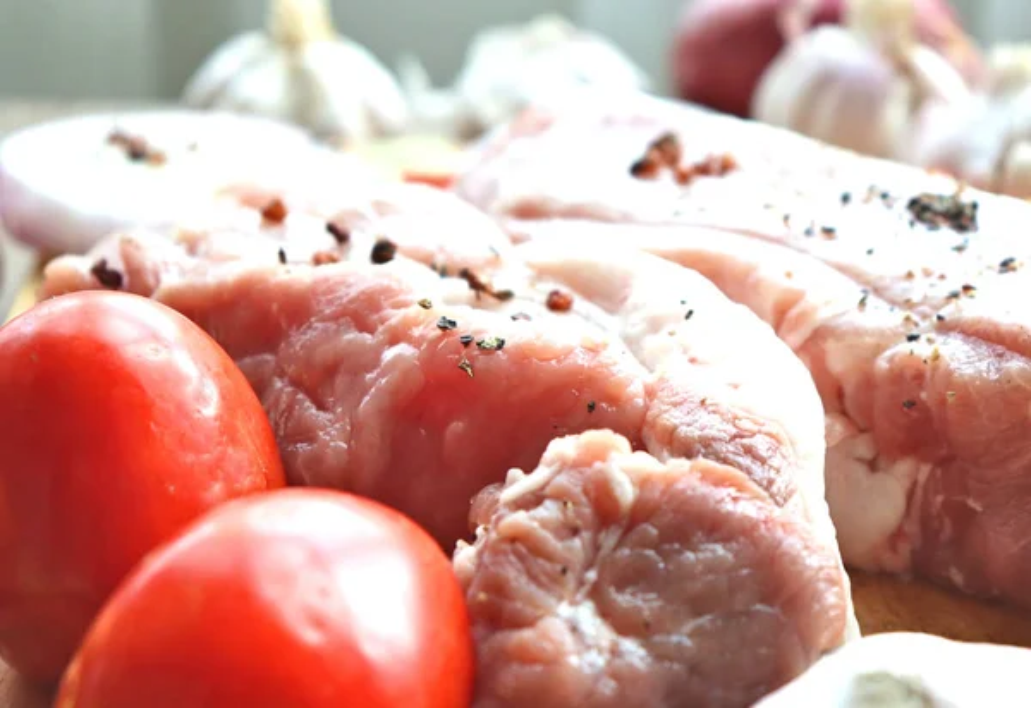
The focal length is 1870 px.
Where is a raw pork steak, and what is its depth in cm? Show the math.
Pixel: (497, 373)
Endpoints: (57, 263), (820, 476)
Size in pixels = √((820 - 57)² + (476 - 263)²) = 792 px
Real size ≈ 13.0 cm
Distance from the camera = focal length × real size / size in pixels = 1870 × 13.0 / 792 = 30.7 cm
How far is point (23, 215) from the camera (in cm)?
43.3
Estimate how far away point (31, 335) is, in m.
0.28
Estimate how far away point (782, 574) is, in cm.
27.1
